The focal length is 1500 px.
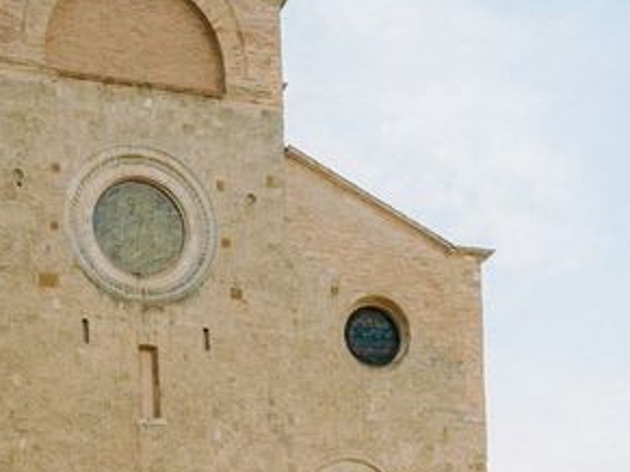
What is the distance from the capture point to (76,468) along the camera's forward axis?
2739cm

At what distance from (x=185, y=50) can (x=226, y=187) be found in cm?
292

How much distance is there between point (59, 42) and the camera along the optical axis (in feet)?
95.8

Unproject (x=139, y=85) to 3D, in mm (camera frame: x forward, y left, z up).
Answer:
(29609, 3459, 2965)

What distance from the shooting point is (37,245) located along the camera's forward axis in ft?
91.9

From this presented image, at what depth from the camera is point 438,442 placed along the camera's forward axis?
3104cm

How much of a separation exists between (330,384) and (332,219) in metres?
3.43

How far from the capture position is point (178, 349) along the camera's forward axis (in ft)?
94.8

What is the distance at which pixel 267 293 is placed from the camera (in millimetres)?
29995

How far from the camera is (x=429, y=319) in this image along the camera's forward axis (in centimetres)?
3161

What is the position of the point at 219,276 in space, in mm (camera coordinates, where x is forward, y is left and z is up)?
(29611, 1883, -791)

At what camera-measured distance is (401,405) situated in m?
30.8

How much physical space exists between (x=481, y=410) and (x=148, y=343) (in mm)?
7511

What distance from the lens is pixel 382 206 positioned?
103 feet

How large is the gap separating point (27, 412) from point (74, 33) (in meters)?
7.52

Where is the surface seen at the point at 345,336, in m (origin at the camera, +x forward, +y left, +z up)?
(30.65, -0.62, -2.06)

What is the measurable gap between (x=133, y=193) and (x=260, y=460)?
5772 millimetres

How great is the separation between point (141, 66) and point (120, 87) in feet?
2.68
